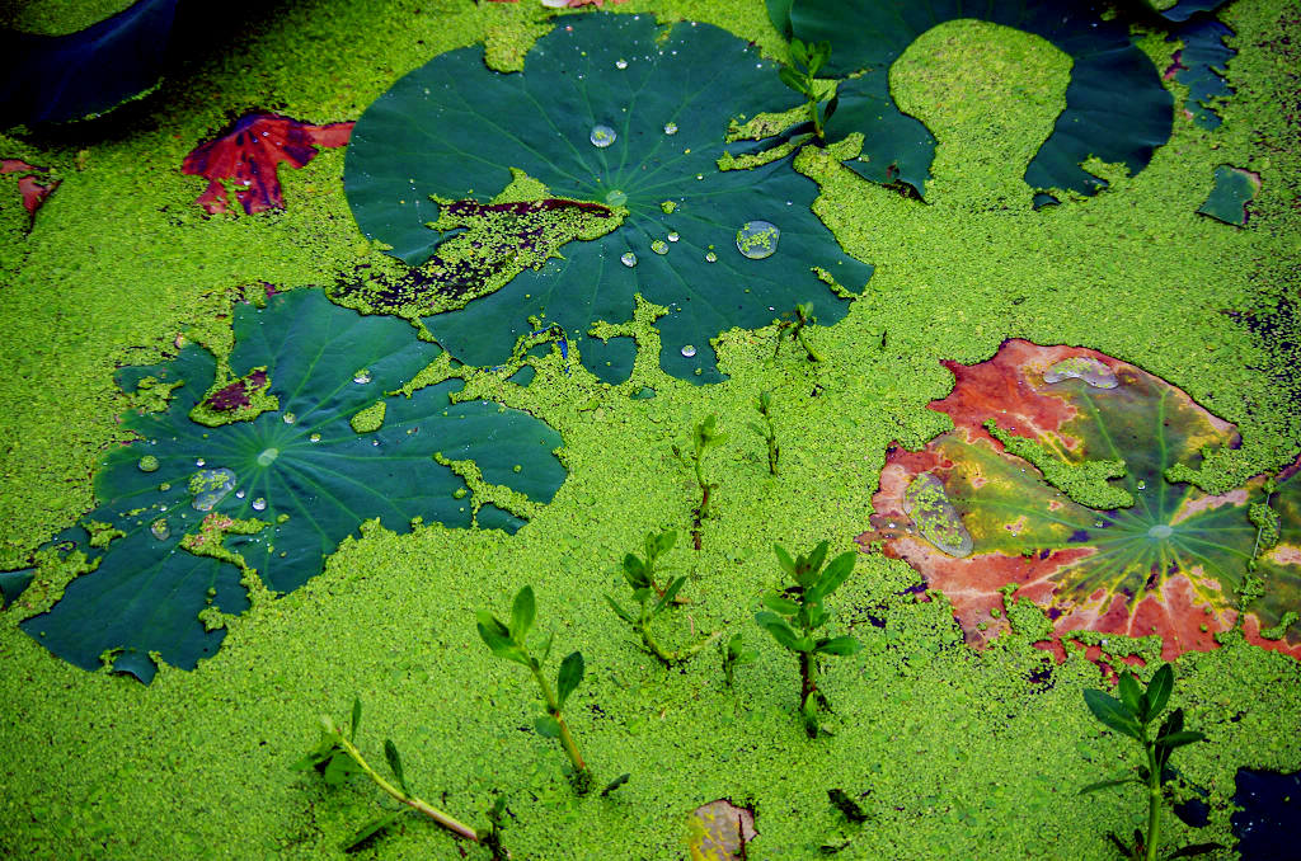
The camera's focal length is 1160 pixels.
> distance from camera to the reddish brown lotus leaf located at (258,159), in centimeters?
That's 89.3cm.
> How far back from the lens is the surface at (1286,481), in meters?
Maybe 0.706m.
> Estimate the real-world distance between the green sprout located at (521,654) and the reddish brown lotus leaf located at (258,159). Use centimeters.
Around 50.9cm, point to point.
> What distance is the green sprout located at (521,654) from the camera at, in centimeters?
Roughly 57.5cm from the viewpoint.
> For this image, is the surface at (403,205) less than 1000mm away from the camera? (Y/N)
Y
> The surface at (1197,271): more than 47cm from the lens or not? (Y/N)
Y
